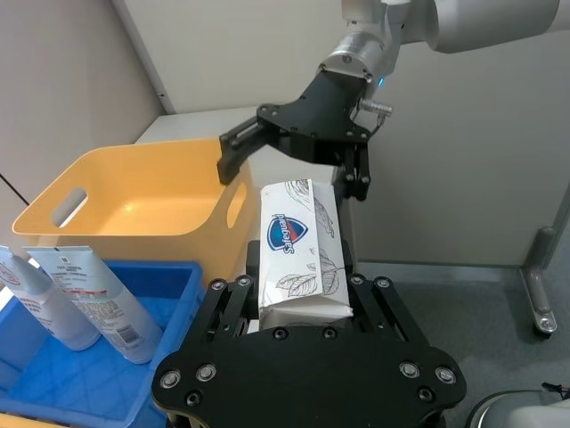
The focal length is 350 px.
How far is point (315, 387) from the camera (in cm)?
10.0
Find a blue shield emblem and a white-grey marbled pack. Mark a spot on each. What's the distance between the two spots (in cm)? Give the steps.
Blue shield emblem: at (286, 228), depth ≈ 15.3 cm
White-grey marbled pack: at (298, 258), depth ≈ 14.3 cm
Difference in the image plane ≈ 1.3 cm
Depth difference = 15.3 - 14.3 = 1.0 cm
Straight-line distance = sqrt(difference in the image plane^2 + depth difference^2) = sqrt(1.3^2 + 1.0^2) = 1.6 cm
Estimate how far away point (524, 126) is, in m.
0.77
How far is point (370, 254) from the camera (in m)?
1.13
